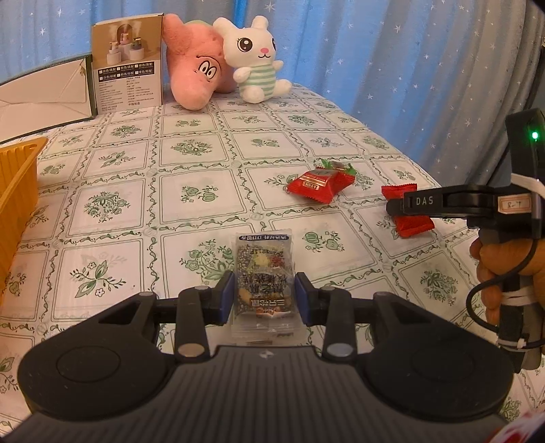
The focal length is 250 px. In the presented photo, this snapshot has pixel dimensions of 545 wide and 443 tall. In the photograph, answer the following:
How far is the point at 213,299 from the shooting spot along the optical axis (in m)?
0.098

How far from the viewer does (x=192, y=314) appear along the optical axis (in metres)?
0.079

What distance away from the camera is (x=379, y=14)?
0.539 meters

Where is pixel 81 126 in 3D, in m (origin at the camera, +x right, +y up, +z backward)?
(-0.327, 0.158, -0.343)

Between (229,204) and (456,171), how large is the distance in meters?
1.087

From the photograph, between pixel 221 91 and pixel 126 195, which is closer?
pixel 126 195

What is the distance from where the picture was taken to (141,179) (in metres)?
0.257

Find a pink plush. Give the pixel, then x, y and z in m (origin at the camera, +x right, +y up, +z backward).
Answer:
(198, 75), at (-0.121, 0.250, -0.393)

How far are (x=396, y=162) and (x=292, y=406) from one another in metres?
0.414

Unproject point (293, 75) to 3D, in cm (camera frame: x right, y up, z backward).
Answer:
(7.8, 40.8, -66.1)

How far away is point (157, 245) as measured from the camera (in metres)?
0.200

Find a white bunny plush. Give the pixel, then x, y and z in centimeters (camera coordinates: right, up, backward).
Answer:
(255,61), at (-1.9, 28.4, -40.9)

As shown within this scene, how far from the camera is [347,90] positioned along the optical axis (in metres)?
0.736

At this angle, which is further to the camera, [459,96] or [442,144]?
[442,144]

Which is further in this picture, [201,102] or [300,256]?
[201,102]

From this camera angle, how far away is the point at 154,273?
0.181 m

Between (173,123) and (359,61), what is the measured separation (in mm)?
632

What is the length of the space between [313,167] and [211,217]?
156mm

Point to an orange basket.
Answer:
(17, 184)

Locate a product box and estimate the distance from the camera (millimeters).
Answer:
(126,65), 345 millimeters

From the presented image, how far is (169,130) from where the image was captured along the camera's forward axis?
344mm
